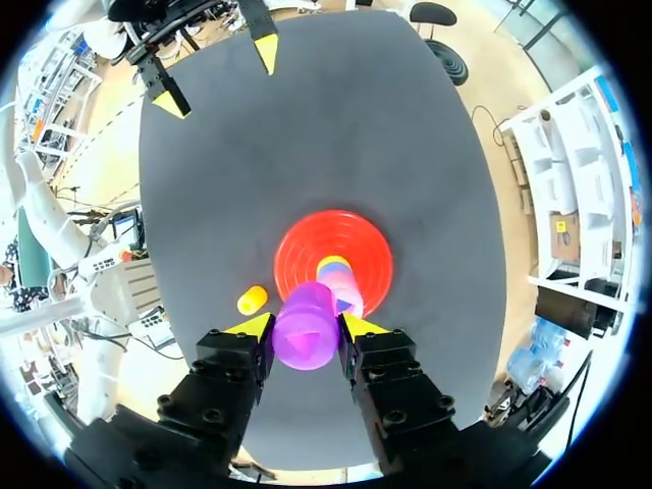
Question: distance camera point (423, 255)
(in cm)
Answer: I'd say 31 cm.

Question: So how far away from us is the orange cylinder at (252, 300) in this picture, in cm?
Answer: Somewhere near 28 cm.

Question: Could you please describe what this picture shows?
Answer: A black gripper with yellow tips holds a purple object above a dark grey table, with other colourful items below and shelves and equipment around the room.

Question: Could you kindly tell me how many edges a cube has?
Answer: Twelve edges.

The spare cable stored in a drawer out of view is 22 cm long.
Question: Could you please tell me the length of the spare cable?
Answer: The spare cable is 22 cm long.

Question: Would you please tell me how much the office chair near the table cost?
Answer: I can't tell what the chair cost from a photo.

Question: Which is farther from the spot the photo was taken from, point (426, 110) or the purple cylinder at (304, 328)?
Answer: Point (426, 110) is the farther one.

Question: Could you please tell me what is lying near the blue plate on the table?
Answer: The plate is actually red, and a small yellow object lies beside it.

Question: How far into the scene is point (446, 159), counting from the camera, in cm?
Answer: Around 29 cm.

